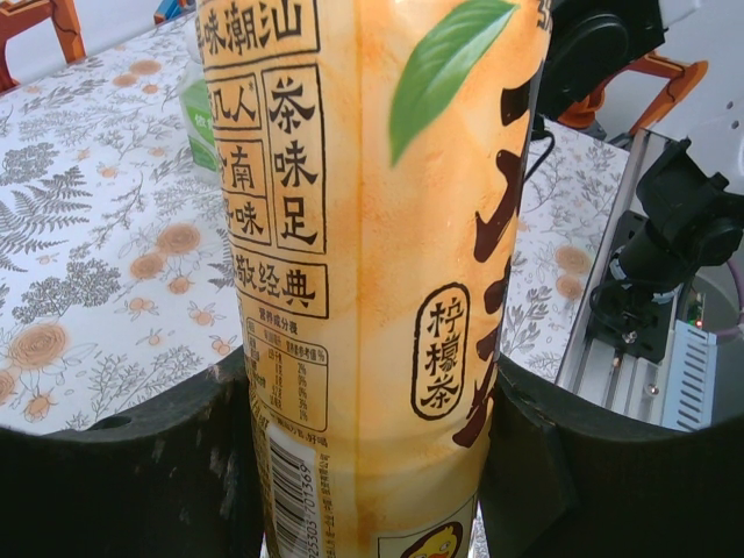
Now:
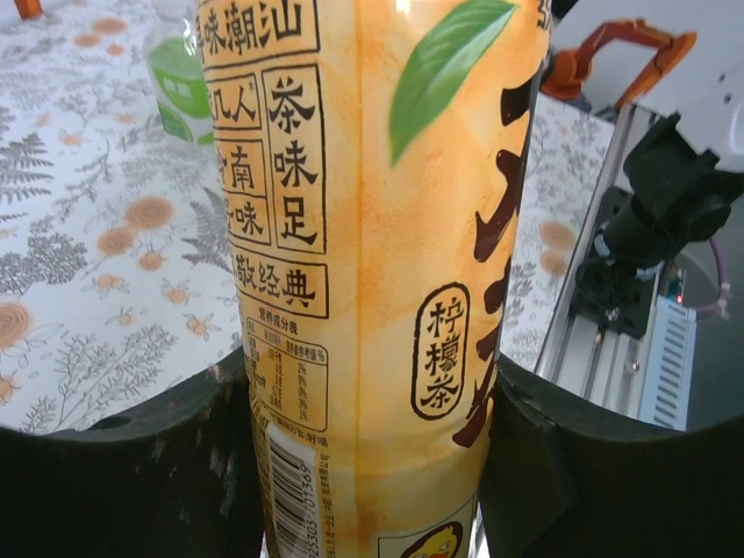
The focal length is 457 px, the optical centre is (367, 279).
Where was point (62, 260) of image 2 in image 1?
[97, 284]
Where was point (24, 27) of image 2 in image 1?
[70, 70]
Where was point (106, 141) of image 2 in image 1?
[140, 173]
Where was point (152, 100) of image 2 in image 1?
[183, 134]
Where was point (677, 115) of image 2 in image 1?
[687, 140]
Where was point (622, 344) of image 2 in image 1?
[640, 368]
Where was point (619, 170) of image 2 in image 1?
[633, 195]
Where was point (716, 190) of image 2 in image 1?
[727, 213]
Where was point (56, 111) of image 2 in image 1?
[95, 145]
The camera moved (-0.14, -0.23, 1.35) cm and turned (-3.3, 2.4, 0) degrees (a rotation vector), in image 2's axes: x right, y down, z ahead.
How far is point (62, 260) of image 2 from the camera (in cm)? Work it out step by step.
Same point in image 1: (97, 284)
Lens distortion: small
Without the rotation = (97, 284) rotated by (3.3, -2.4, 0) degrees = (70, 257)
Shift in x = 70 − 62 = 8 px, too small to triangulate
Estimated depth ≈ 38.0 cm
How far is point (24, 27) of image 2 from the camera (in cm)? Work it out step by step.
Same point in image 1: (70, 70)
Lens distortion: small
Without the rotation = (70, 70) rotated by (3.3, -2.4, 0) degrees = (33, 30)
Shift in x = 33 − 24 = 9 px, too small to triangulate
Estimated depth ≈ 55.2 cm
